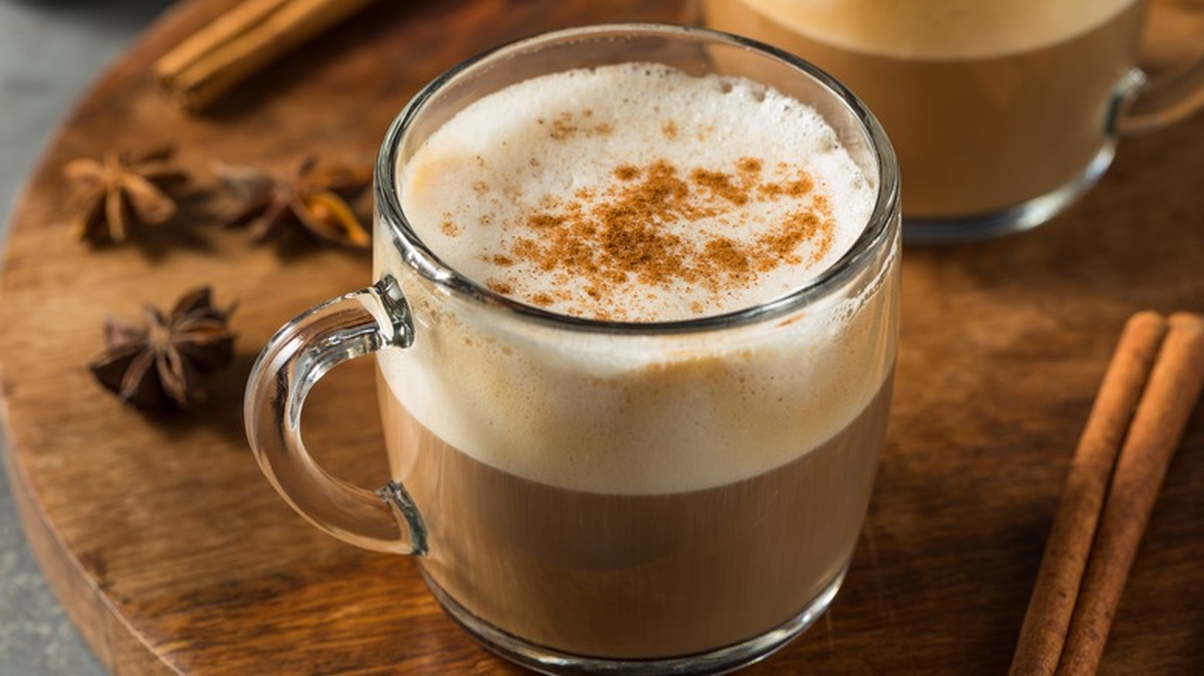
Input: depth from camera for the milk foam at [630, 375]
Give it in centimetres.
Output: 34.6 cm
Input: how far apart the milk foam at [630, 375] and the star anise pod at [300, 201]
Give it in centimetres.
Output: 16.7 cm
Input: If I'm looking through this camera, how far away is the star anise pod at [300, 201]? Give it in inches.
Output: 19.5 in
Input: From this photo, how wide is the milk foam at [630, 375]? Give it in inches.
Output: 3.1 in
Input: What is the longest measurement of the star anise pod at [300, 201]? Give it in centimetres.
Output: 2.8 cm
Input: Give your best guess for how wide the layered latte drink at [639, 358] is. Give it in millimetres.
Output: 79 mm
